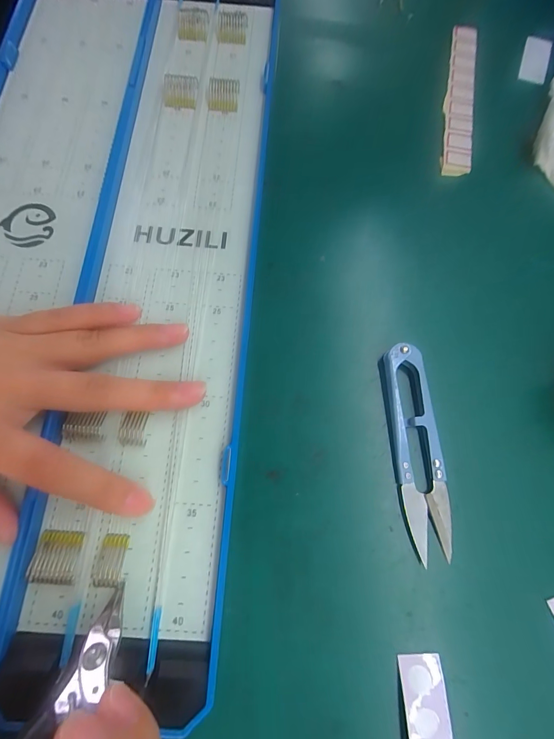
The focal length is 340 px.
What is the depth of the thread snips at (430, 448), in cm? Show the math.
Endpoints: (408, 344), (448, 563)
True size ≈ 11.0 cm
Size in the image = √((448 − 408)² + (563 − 344)²) = 223 px
Distance from the camera = focal length × true size ÷ size in the image = 340 × 11.0 ÷ 223 = 16.8 cm
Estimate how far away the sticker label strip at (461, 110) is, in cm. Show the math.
Endpoints: (462, 26), (454, 177)
True size ≈ 10.3 cm
Size in the image = √((462 − 454)² + (177 − 26)²) = 151 px
Distance from the camera = focal length × true size ÷ size in the image = 340 × 10.3 ÷ 151 = 23.2 cm
